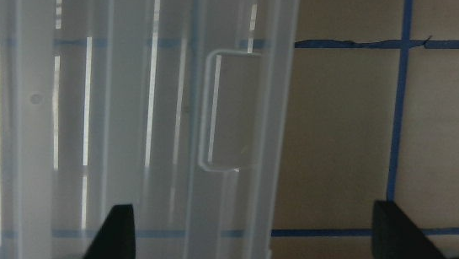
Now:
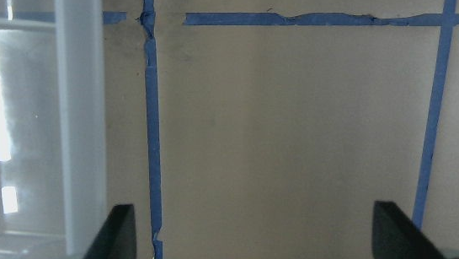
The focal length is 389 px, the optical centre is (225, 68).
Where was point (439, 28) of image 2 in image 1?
[399, 50]
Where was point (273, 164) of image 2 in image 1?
[283, 147]
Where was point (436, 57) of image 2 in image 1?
[398, 70]
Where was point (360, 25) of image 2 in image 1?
[344, 48]
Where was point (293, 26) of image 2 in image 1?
[297, 48]
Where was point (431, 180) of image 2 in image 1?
[399, 161]
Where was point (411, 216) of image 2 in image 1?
[385, 189]
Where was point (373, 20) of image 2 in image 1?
[352, 44]
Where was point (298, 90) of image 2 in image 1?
[301, 93]
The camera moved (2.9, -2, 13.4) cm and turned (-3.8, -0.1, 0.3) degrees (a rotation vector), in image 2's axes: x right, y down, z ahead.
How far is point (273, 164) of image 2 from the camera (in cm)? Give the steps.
In image 1: (283, 147)
Lens distortion: small
Corrected for the turn = (283, 147) rotated by (3.8, 0.1, -0.3) degrees = (283, 120)
Disparity in y = 120 - 164 = -44 px
Pixels from centre = 120 - 68 = 52 px
Depth = (focal length · move down - pixels from centre · move ahead) / disparity = (389 · (-2) - 52 · 13.4) / (-44) = (-778 - 696.8) / (-44) = -1474.8 / (-44) = 33.5 cm
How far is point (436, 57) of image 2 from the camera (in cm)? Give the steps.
In image 1: (398, 70)
Lens distortion: small
Corrected for the turn = (398, 70) rotated by (3.8, 0.1, -0.3) degrees = (399, 43)
Disparity in x = 399 - 436 = -37 px
Pixels from centre = 399 - 225 = 174 px
Depth = (focal length · move right - pixels from centre · move ahead) / disparity = (389 · 2.9 - 174 · 13.4) / (-37) = (1128.1 - 2331.6) / (-37) = -1203.5 / (-37) = 32.5 cm
